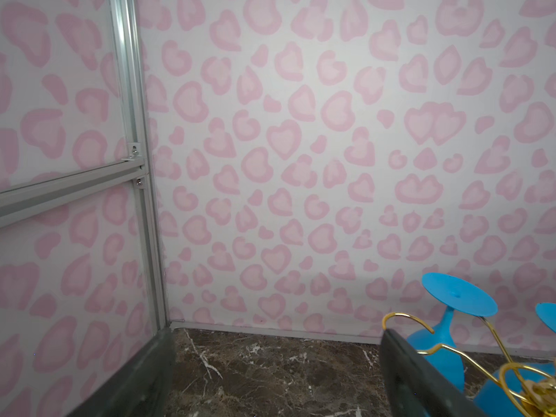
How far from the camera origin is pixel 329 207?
534 mm

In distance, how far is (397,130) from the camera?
48.5cm

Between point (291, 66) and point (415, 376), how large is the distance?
1.609 feet

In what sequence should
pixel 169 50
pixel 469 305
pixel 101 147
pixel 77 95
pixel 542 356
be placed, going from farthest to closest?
pixel 542 356 → pixel 169 50 → pixel 101 147 → pixel 77 95 → pixel 469 305

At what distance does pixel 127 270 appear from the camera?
497mm

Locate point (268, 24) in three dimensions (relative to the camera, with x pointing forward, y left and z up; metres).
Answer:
(0.434, 0.018, 0.320)

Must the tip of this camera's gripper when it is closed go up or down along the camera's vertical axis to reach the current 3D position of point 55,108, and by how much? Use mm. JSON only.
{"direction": "up", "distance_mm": 182}

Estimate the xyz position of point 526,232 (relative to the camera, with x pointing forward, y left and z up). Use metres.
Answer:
(0.537, -0.564, -0.052)

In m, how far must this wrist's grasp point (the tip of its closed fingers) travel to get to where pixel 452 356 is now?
0.332

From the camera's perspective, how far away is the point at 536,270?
56.2cm

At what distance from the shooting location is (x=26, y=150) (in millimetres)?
289

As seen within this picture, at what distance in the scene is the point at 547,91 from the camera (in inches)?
17.98

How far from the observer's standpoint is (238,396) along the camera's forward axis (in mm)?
459

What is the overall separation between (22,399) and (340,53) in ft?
2.308

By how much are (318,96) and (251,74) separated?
13.7 centimetres

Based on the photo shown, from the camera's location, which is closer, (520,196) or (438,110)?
(438,110)

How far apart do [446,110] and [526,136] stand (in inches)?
6.84

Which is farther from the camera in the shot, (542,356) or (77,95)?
(542,356)

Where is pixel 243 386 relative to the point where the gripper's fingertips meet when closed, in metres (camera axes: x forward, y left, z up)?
(0.382, 0.069, -0.290)

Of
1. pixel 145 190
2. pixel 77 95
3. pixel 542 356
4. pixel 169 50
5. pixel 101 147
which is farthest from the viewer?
pixel 542 356

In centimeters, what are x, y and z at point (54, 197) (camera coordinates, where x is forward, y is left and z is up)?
(29.5, 28.8, 1.3)

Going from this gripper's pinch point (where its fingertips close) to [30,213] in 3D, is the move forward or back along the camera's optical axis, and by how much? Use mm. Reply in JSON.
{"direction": "forward", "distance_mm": 170}

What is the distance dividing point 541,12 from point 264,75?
0.505 meters

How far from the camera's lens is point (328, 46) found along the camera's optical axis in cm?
44.4

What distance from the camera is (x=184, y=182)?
0.522m

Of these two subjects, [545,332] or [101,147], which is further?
[545,332]

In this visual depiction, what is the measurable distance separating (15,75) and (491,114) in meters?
0.765
